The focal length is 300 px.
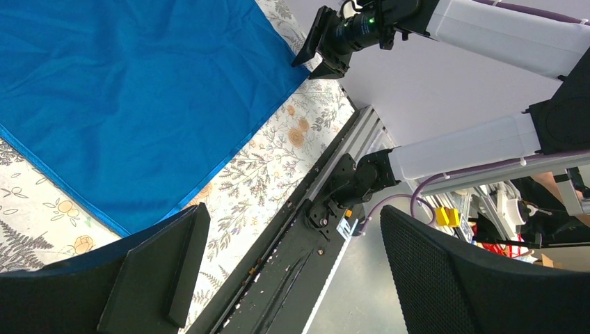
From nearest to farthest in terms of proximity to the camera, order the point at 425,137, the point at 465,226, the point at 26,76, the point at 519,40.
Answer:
the point at 26,76, the point at 519,40, the point at 425,137, the point at 465,226

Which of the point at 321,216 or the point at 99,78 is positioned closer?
the point at 99,78

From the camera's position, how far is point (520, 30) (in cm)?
35.3

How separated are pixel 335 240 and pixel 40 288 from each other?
1.782ft

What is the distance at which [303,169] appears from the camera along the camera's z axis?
56.8 cm

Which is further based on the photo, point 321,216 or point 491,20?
point 321,216

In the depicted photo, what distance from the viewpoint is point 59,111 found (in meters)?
0.327

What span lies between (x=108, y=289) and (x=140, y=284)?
16mm

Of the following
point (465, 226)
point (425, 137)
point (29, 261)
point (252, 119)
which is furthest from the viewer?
point (465, 226)

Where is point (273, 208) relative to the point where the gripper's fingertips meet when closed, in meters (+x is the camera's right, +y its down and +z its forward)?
(-0.035, 0.044, 0.346)

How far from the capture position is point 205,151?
43.6cm

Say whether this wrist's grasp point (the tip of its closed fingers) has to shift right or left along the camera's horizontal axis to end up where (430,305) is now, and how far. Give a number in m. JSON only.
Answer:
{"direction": "right", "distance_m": 0.044}

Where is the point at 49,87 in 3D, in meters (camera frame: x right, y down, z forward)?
(-0.273, -0.092, 0.326)

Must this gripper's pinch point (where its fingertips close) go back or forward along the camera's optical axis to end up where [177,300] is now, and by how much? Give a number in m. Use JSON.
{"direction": "back", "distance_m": 0.039}

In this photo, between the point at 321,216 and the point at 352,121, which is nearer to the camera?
the point at 321,216

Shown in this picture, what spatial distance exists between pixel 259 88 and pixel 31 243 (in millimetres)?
386

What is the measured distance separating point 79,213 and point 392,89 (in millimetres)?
697

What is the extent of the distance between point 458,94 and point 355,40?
33.1 centimetres

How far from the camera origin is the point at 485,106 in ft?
2.220

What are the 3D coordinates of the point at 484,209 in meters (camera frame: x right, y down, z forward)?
(0.804, 0.169, 1.269)

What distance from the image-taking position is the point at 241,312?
0.408 meters

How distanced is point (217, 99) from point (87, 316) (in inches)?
17.37

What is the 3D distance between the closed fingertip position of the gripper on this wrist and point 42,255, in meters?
0.289

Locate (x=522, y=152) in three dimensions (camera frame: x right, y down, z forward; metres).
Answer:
(0.279, -0.022, 0.365)

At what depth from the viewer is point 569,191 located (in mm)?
676

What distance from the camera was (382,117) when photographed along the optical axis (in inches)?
32.22

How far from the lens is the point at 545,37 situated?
1.110 feet
